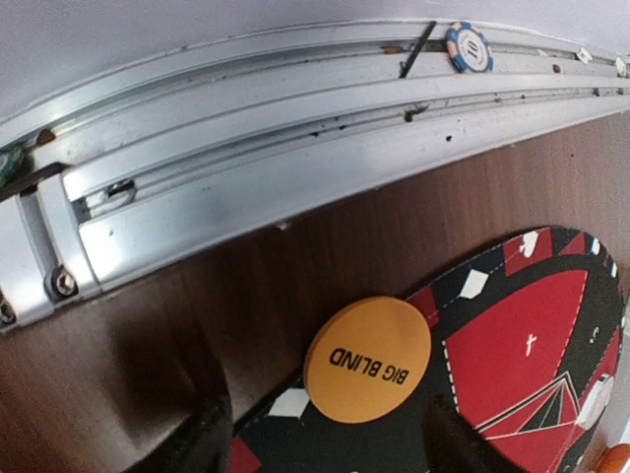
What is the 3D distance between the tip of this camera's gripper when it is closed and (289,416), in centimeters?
1.6

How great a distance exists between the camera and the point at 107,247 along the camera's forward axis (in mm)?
89

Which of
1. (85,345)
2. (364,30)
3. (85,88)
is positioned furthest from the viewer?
(364,30)

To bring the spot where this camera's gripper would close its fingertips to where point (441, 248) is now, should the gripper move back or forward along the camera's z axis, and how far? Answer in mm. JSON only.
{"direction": "forward", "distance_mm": 24}

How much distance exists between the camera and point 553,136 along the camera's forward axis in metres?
0.141

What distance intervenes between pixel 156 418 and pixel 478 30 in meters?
0.260

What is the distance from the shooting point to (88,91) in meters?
0.100

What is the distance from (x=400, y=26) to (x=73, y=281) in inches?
7.39

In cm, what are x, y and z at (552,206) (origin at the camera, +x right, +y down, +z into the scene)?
(12.1, -2.1, 14.6)

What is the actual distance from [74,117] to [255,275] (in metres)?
0.103

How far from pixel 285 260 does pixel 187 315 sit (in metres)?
0.033

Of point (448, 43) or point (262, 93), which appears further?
point (448, 43)

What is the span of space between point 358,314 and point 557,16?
25.1 cm

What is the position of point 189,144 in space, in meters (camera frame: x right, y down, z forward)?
(-0.042, -0.032, 0.094)

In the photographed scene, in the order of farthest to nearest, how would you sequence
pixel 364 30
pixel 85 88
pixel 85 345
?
pixel 364 30
pixel 85 88
pixel 85 345

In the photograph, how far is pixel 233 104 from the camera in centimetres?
12.4

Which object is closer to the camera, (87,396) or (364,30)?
(87,396)

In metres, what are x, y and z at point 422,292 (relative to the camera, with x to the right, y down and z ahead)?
(0.035, 0.017, 0.115)

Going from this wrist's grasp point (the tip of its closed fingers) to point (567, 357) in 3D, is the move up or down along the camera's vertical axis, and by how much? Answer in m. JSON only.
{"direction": "down", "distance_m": 0.025}

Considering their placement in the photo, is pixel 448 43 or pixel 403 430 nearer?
pixel 403 430

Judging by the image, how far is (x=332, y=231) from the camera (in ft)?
0.328

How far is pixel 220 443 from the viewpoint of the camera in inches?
3.24

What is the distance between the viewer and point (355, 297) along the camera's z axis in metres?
0.107

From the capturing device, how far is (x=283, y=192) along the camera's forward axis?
108mm

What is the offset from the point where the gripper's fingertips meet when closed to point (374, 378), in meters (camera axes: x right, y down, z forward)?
(0.017, -0.006, 0.016)

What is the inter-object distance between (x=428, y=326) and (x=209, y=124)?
0.336ft

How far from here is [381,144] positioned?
0.395ft
